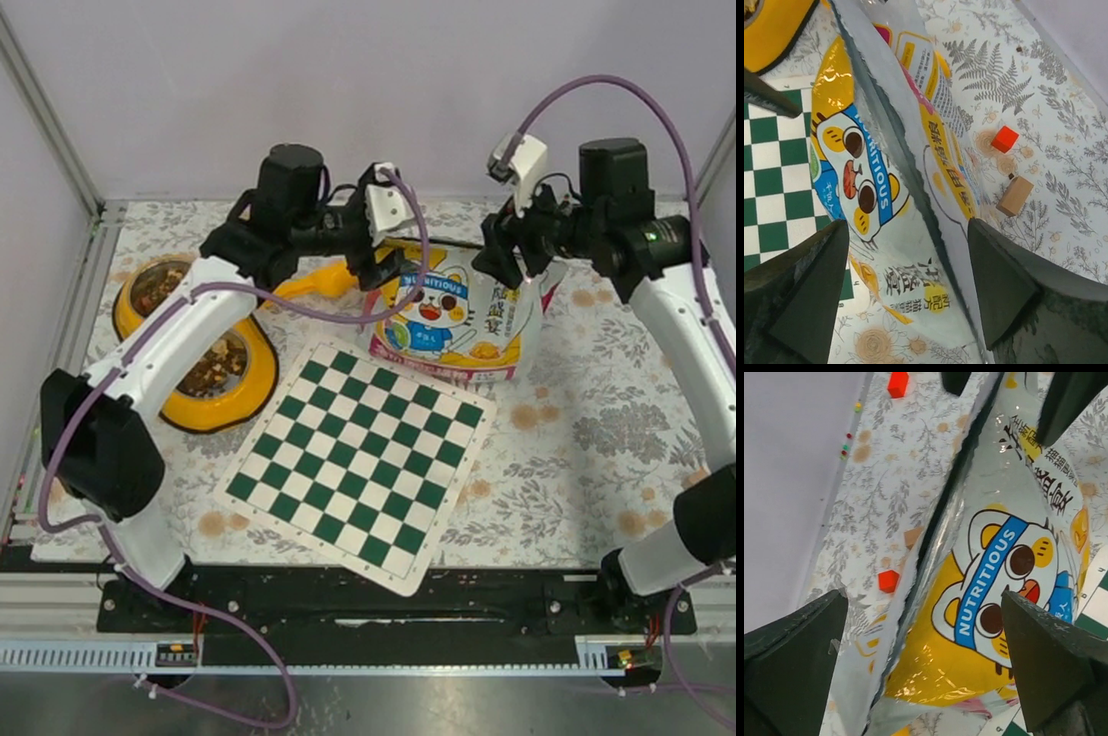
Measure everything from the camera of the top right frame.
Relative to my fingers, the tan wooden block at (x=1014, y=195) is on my right.
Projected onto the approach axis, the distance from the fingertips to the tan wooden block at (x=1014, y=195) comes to 7.5in.
